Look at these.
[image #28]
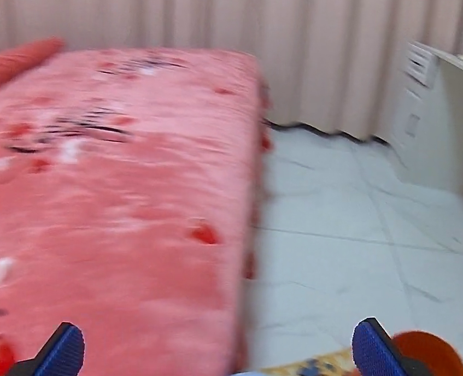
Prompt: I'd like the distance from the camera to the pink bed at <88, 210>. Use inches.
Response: 17.6 inches.

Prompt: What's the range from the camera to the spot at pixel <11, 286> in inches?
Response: 12.6 inches.

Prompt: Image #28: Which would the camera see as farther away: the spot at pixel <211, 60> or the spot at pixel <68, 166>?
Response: The spot at pixel <211, 60>.

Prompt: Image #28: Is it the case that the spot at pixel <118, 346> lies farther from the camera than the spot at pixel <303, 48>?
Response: No.

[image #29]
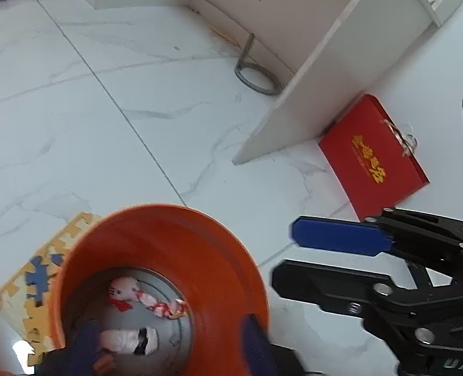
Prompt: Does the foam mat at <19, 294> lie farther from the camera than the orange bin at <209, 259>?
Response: Yes.

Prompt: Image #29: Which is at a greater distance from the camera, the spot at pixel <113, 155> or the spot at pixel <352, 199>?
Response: The spot at pixel <352, 199>.

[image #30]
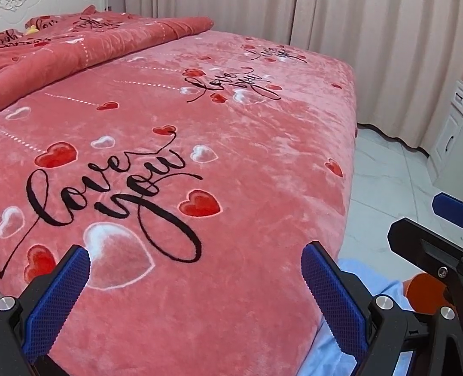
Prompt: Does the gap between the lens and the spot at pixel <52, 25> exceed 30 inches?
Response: Yes.

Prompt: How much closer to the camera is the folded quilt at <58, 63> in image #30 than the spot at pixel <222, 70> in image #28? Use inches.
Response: 15.9 inches.

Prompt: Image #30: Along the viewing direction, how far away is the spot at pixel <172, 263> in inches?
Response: 11.5 inches.

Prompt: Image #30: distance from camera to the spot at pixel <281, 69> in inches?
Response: 39.5 inches.

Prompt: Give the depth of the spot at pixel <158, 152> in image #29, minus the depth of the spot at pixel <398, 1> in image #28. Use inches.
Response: -27.1 inches.

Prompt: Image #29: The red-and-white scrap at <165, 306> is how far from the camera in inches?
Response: 19.1 inches.

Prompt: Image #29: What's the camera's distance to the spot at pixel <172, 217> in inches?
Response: 12.6 inches.

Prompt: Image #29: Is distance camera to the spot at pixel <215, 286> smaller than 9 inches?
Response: No.

